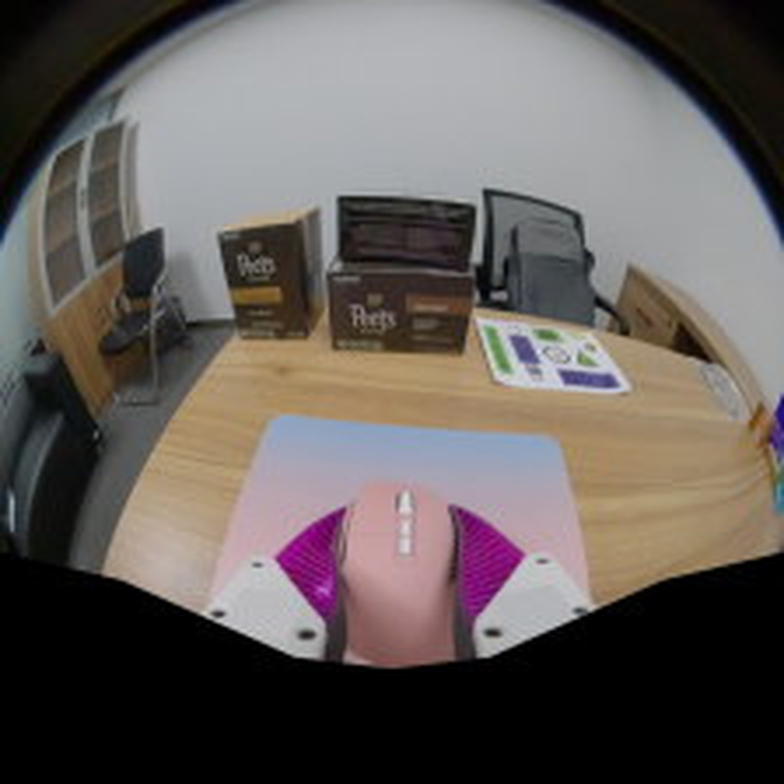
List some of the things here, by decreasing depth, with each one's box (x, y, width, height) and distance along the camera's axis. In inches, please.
1. black mesh office chair: [476, 189, 154, 147], 33.7 in
2. white printed sheet: [476, 315, 154, 81], 13.8 in
3. brown coffee box: [329, 259, 147, 95], 12.0 in
4. brown coffee box: [217, 210, 109, 130], 11.5 in
5. brown coffee box: [336, 192, 140, 81], 10.4 in
6. blue pink mouse pad: [210, 416, 382, 182], 8.9 in

